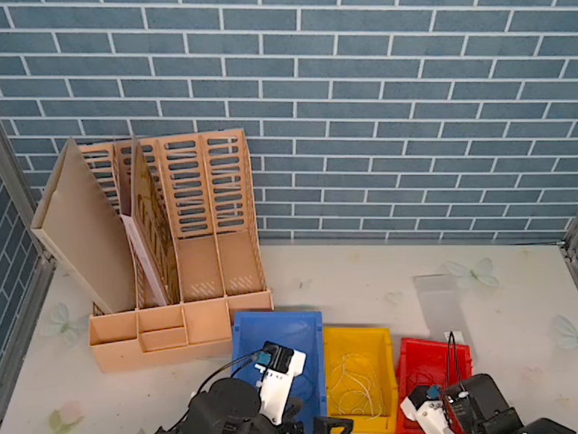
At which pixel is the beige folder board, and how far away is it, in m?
(76, 213), 0.990 m
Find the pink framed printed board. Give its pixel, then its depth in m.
(145, 226), 0.906 m
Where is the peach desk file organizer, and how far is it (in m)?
(200, 187), 1.119 m
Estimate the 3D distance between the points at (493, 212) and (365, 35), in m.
0.51
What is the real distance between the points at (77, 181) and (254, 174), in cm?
34.1
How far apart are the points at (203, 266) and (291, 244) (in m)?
0.21
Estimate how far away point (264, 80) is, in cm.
97.4
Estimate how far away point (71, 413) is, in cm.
97.3
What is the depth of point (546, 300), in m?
1.15
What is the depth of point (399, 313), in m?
1.13
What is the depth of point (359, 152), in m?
1.09
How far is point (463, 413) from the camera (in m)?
0.71
